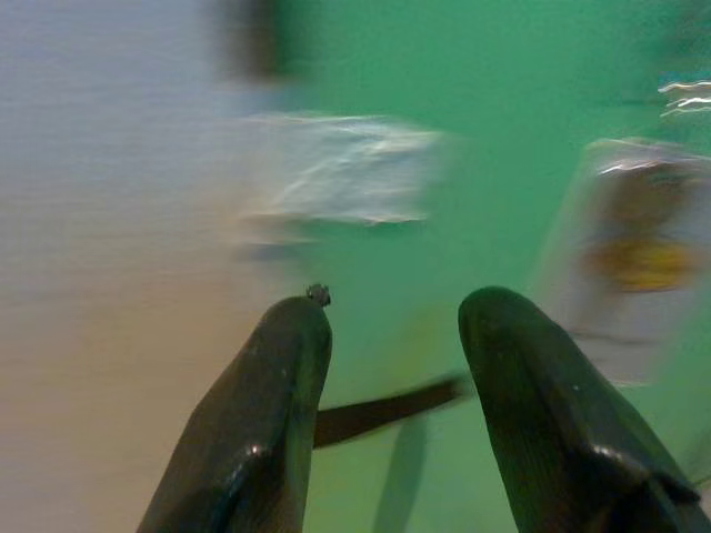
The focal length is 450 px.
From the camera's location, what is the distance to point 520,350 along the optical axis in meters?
0.073

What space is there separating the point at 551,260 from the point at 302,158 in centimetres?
7.8

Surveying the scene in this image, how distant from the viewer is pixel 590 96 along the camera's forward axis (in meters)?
0.107

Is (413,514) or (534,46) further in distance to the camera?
(413,514)

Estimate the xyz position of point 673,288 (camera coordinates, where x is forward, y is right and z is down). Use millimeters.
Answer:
(147, 103, 7)

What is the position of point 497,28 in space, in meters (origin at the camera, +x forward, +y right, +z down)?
(0.092, 0.028, -0.048)

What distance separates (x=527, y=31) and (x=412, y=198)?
0.137 feet

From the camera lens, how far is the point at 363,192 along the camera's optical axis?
0.333ft

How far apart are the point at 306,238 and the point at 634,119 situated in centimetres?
8.8

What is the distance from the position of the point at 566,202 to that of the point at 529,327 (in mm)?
57

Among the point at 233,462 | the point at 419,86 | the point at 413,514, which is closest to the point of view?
the point at 233,462

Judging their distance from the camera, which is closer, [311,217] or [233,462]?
[233,462]

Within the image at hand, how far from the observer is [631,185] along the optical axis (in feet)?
0.405

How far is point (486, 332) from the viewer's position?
87 mm

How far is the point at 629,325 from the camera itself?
151mm

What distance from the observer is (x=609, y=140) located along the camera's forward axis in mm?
114

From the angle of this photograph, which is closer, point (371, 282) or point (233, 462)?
point (233, 462)

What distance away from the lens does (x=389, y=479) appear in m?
0.160

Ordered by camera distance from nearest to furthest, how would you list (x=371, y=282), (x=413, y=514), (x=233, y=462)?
(x=233, y=462) < (x=371, y=282) < (x=413, y=514)

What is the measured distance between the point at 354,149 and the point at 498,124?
34mm

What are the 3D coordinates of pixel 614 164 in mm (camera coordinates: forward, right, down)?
(119, 67, -27)

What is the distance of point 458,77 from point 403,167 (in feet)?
0.071

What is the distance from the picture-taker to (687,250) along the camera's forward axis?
140 millimetres
